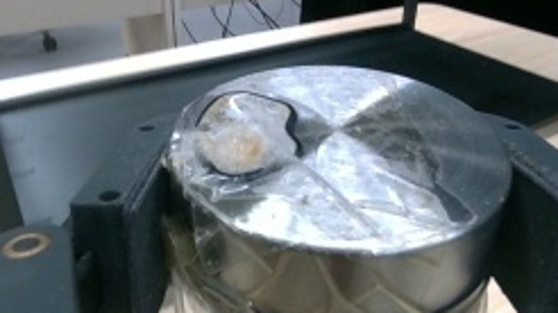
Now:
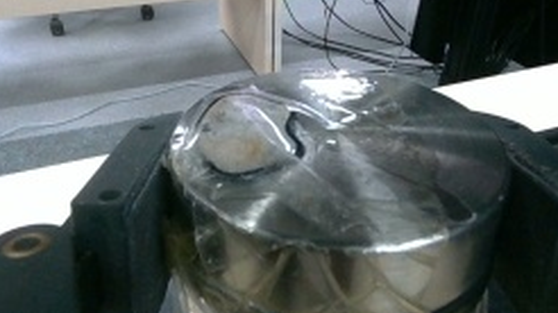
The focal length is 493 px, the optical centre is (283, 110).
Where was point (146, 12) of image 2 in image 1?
[48, 44]
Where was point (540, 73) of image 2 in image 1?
[350, 20]
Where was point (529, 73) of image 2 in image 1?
[343, 20]
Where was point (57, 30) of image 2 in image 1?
out of view
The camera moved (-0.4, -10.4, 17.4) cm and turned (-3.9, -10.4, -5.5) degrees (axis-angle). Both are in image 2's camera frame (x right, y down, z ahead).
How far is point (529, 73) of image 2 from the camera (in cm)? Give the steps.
Same point in image 1: (343, 20)
Lens distortion: small
Corrected for the turn = (343, 20) rotated by (3.9, 10.4, 5.5) degrees = (449, -9)
Disparity in y = -9 - 73 = -82 px
Pixels from centre = -9 - 110 = -119 px
Depth = (focal length * move down - pixels from centre * move ahead) / disparity = (493 * (-10.4) - (-119) * 17.4) / (-82) = (-5127.2 - (-2070.6)) / (-82) = -3056.6 / (-82) = 37.3 cm
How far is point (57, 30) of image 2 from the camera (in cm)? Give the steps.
Same point in image 1: out of view, so can't triangulate
Depth by eye ≈ 200.4 cm
